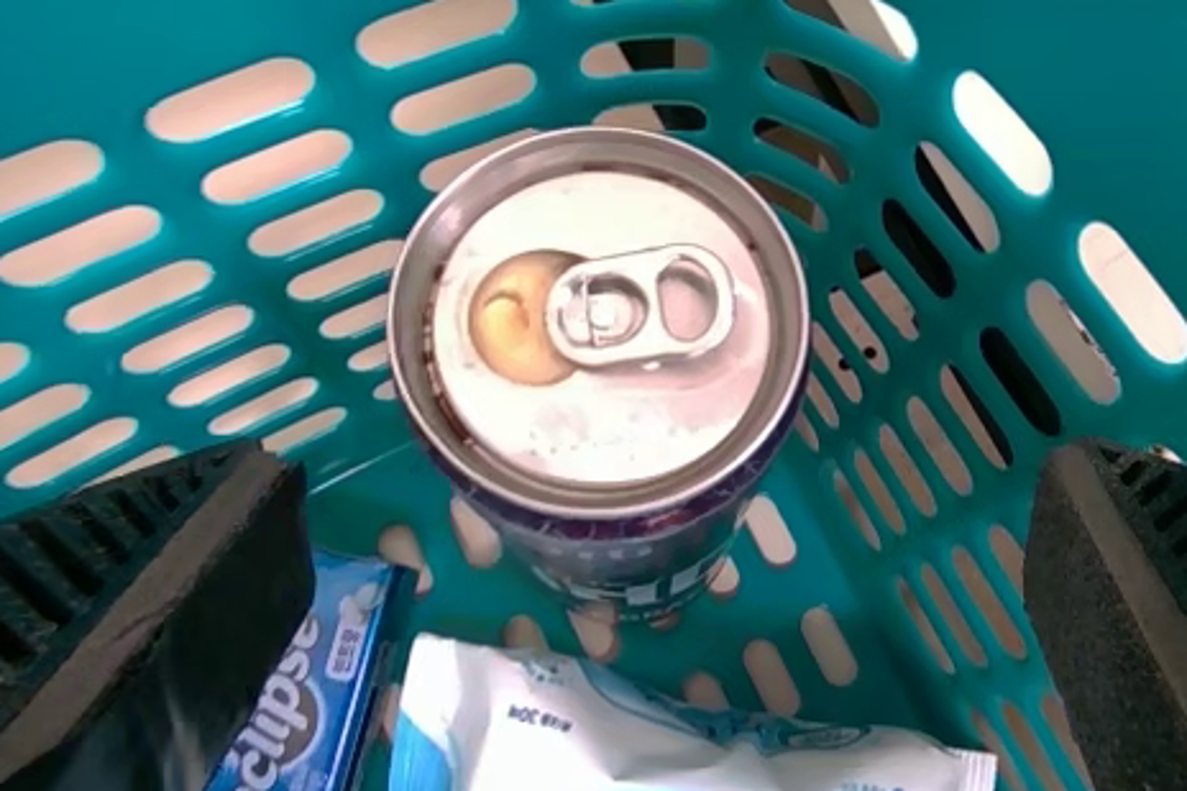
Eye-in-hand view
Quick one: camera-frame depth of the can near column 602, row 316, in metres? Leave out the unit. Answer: 0.13
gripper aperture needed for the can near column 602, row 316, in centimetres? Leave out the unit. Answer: 6
